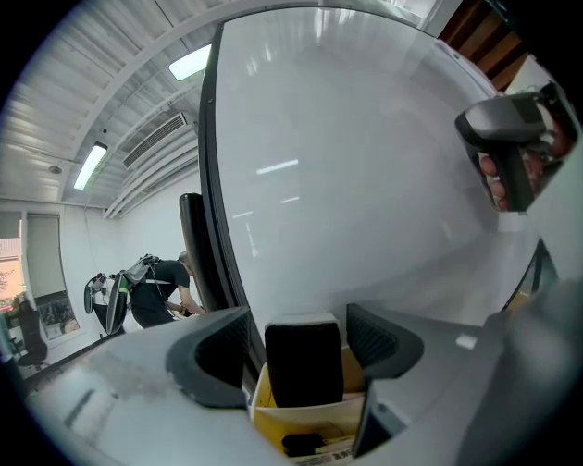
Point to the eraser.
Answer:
(304, 361)

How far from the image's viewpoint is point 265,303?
0.117 m

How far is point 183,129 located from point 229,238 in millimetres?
1992

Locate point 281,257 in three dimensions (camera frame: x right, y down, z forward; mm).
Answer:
(-8, 21, 117)

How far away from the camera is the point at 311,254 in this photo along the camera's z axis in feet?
0.380

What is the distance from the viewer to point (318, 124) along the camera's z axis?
0.114 m

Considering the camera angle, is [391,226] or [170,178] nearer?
[391,226]

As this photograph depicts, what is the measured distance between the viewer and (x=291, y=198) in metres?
0.117

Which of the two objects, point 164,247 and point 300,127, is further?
point 164,247

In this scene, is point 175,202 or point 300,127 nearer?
point 300,127

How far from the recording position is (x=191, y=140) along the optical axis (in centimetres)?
133.2

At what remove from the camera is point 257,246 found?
0.118 m

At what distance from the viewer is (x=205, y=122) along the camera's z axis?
0.115 metres

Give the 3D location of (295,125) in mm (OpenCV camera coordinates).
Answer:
(4, -105, 116)

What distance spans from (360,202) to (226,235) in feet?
0.399

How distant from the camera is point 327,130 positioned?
11.4 cm

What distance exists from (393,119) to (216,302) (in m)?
0.266

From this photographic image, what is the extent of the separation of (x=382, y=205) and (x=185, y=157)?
2212mm
